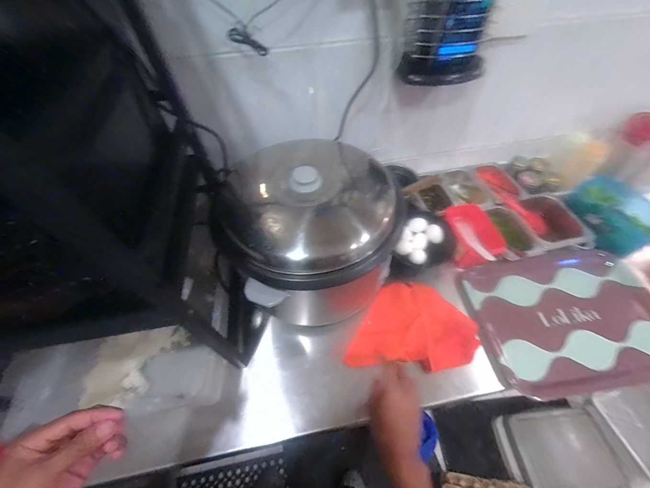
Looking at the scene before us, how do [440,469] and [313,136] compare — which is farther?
[440,469]

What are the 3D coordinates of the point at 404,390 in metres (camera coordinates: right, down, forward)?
(0.127, 0.233, 0.447)

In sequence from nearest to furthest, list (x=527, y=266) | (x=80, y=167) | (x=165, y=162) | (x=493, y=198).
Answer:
1. (x=80, y=167)
2. (x=165, y=162)
3. (x=527, y=266)
4. (x=493, y=198)

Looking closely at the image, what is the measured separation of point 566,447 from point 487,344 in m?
0.878

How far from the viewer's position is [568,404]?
112.1 cm

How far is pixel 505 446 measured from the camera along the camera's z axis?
1.106m

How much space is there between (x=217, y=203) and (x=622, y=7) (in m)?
0.947

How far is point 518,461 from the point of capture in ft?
3.516

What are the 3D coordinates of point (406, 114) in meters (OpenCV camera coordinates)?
(0.209, -0.330, 0.718)

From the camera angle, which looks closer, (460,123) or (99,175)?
(99,175)

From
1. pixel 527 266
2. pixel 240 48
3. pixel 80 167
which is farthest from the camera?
pixel 527 266

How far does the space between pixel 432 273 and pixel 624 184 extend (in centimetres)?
62.4

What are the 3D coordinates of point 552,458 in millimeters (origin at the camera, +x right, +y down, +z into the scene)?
(848, 797, 1049)

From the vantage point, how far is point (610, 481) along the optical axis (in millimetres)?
979

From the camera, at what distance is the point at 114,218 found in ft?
1.244

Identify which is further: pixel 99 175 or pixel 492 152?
pixel 492 152

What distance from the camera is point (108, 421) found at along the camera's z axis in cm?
28.4

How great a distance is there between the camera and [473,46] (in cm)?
53.5

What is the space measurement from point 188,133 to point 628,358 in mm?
1008

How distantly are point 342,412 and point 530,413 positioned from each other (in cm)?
101.8

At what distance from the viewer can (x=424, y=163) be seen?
859mm

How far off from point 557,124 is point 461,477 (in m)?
1.242

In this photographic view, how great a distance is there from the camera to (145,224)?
435 mm
